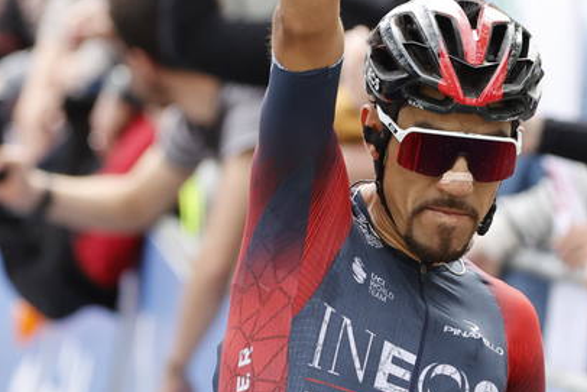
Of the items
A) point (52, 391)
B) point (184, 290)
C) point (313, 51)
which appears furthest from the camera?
point (52, 391)

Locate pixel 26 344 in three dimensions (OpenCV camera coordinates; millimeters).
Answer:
(-1060, 592, 18542)

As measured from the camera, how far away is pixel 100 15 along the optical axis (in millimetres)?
17133

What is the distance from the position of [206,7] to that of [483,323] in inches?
218

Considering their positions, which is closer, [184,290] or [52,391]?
[184,290]

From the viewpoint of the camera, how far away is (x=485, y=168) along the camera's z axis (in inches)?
310

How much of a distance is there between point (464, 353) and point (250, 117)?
6166mm

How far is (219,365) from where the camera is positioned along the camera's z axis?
833cm

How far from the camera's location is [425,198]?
793 centimetres

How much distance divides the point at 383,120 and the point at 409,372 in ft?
1.52

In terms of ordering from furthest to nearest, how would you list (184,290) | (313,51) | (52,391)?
(52,391) > (184,290) > (313,51)

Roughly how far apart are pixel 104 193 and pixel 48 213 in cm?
31

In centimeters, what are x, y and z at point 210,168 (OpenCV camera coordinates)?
(-29, -10, 1636)

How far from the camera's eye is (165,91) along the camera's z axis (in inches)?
603

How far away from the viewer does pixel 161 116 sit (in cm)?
1696

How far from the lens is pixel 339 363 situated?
8066 mm

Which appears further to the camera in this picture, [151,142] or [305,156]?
[151,142]

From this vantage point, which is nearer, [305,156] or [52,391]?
[305,156]

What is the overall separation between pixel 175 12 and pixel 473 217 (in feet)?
19.5

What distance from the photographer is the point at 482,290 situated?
8.49m

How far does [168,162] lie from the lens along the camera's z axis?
15917 mm

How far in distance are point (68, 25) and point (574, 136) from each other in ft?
19.1

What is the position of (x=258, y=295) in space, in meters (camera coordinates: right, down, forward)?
(-0.06, 0.17, 8.16)
